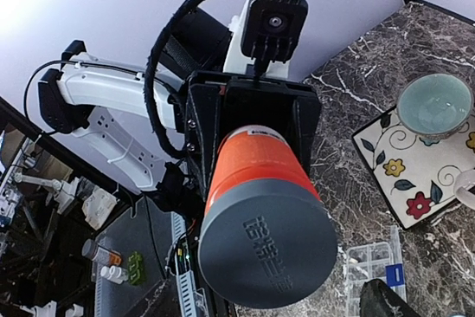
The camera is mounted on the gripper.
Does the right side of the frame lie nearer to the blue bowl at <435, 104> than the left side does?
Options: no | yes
yes

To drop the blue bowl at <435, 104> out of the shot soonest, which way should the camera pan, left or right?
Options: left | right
left

